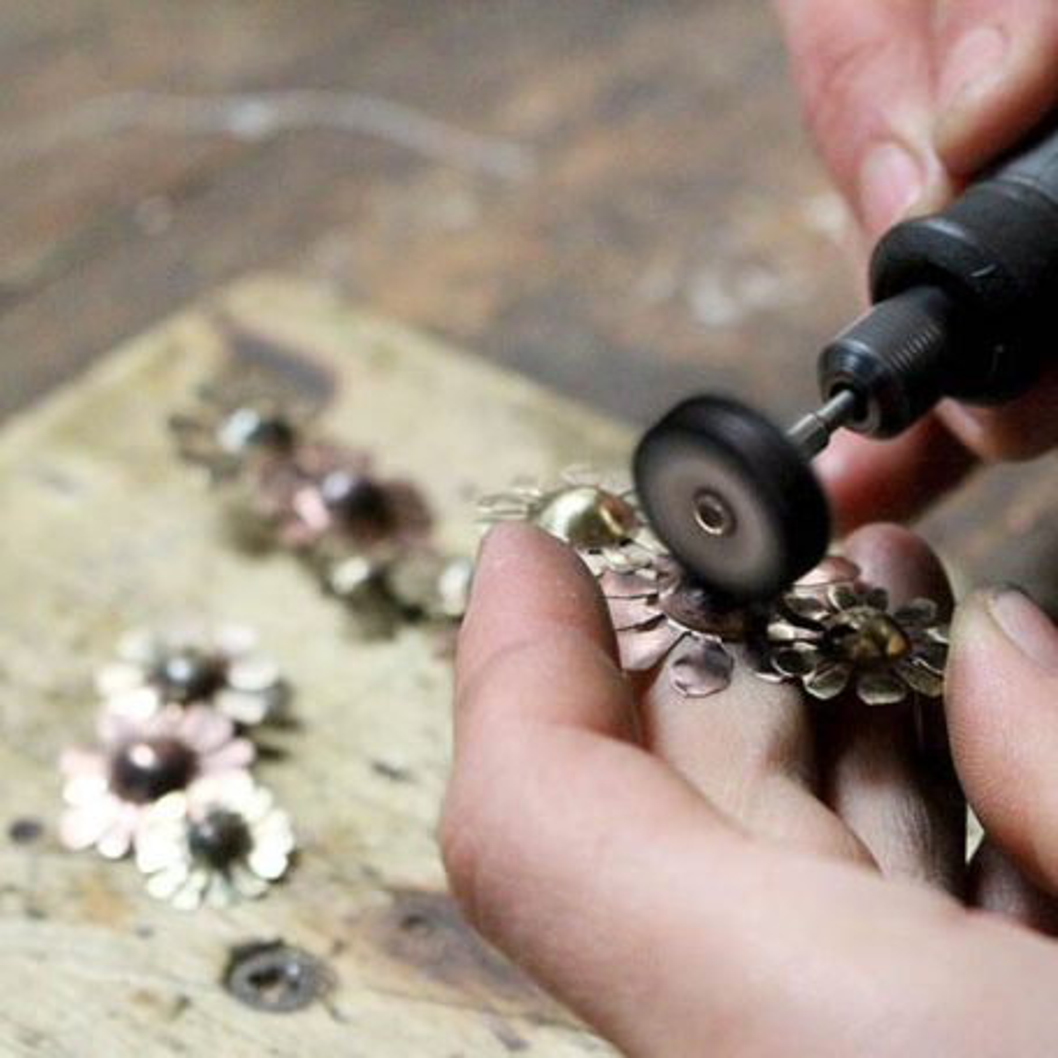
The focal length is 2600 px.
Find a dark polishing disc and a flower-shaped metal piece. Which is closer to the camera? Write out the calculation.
Dark polishing disc: pixel (732, 497), depth ≈ 24.0 cm
Flower-shaped metal piece: pixel (140, 771), depth ≈ 30.9 cm
Comparison: 24.0 < 30.9
Answer: dark polishing disc
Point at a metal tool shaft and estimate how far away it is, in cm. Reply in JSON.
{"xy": [822, 423], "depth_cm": 26.0}
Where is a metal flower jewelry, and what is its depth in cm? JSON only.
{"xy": [694, 622], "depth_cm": 27.5}
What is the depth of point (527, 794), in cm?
23.4
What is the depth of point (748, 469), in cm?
23.4
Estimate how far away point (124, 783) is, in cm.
30.7
